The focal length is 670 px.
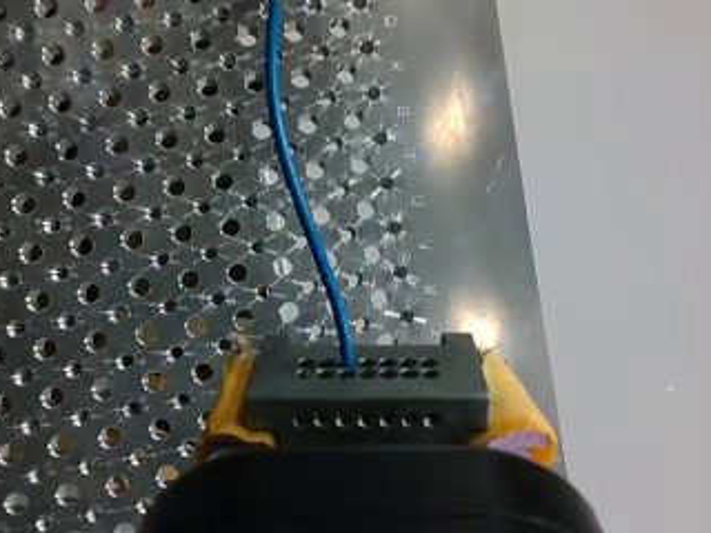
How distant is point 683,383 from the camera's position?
0.312 m

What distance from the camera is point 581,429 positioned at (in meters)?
0.306

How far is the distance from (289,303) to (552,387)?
123mm

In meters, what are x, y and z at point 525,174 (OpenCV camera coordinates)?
(0.077, -0.042, 0.306)

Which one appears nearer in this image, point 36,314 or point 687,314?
point 36,314

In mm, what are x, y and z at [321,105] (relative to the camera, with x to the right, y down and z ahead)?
(-15, -70, 292)

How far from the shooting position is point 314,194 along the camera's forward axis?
0.290 m

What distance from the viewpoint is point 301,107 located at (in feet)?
0.956

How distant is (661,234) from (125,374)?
9.75 inches

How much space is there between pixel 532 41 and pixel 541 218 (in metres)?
0.081

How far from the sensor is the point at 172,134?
286 millimetres

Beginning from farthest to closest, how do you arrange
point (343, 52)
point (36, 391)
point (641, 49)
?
point (641, 49) > point (343, 52) > point (36, 391)

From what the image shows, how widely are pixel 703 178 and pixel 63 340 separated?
29.5cm

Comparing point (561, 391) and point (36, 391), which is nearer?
point (36, 391)

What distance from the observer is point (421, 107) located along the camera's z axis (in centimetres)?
29.8

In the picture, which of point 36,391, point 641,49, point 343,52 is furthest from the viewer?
point 641,49

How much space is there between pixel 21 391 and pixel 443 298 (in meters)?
0.180

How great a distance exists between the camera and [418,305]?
0.963 feet

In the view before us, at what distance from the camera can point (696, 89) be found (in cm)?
31.9

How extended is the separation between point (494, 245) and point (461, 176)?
3.4cm

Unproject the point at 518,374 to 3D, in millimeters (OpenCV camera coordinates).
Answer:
(73, 48, 298)

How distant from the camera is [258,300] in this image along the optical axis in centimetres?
28.5

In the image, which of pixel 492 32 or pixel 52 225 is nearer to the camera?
pixel 52 225
